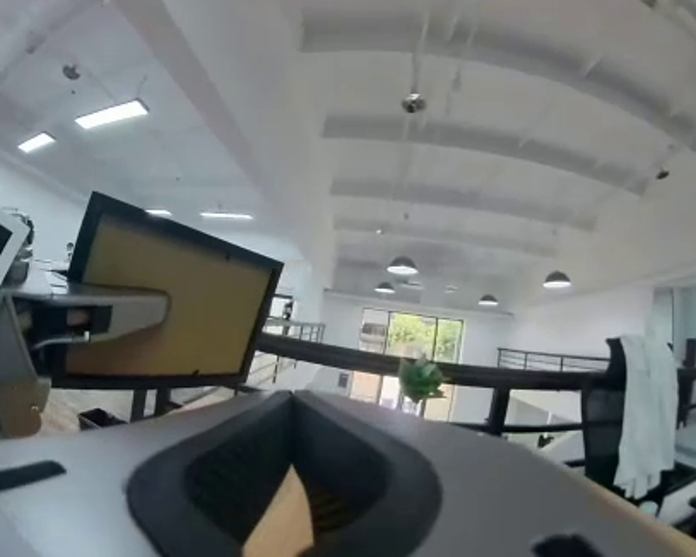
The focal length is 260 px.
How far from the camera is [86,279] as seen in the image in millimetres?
110

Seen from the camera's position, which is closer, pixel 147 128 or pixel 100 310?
pixel 100 310

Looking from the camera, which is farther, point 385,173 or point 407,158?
point 385,173

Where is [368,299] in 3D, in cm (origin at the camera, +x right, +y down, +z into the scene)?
(52.1, 53.5, 654.9)

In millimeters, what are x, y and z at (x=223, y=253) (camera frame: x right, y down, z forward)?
(-103, -21, 197)

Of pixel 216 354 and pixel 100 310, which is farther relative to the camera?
pixel 216 354

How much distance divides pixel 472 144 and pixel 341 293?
4375mm

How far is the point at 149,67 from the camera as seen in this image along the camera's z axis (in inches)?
77.13

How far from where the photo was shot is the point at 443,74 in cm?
228.6

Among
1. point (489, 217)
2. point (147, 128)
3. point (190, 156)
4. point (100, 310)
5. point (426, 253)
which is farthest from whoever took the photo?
point (426, 253)

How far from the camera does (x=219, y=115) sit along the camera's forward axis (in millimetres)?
1219

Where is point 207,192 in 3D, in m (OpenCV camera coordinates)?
(-3.061, -1.940, 4.979)

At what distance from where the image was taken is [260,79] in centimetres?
147.5

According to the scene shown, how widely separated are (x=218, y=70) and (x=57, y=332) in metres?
1.54

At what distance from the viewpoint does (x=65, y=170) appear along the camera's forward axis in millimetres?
3183

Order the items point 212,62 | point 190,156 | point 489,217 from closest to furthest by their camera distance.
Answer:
point 212,62, point 190,156, point 489,217

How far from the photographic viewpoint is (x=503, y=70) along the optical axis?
207.0cm

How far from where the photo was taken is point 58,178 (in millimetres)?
3147

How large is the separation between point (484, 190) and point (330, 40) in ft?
11.64

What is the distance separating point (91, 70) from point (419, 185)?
17.748ft

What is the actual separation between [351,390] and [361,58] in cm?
674.5

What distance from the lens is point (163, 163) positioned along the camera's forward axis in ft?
12.92

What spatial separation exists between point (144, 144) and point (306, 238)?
3469 millimetres
